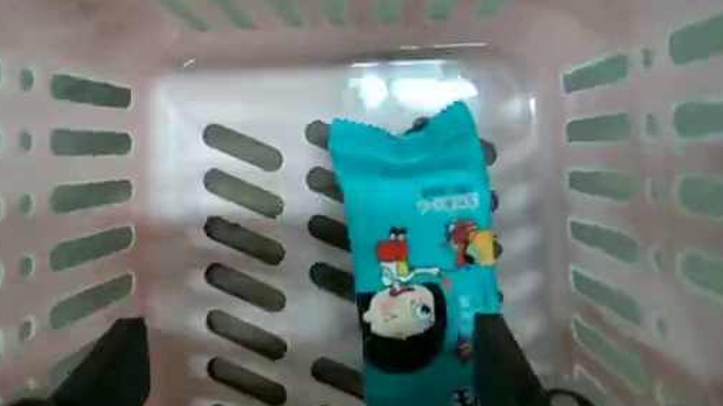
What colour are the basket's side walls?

Pale pink

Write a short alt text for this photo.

A teal packet with cartoon characters lies in a slotted plastic basket between dark gripper fingers.

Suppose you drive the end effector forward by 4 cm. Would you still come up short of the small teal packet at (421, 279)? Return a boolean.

false

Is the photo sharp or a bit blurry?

A bit blurry

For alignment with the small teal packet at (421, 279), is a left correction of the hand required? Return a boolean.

false

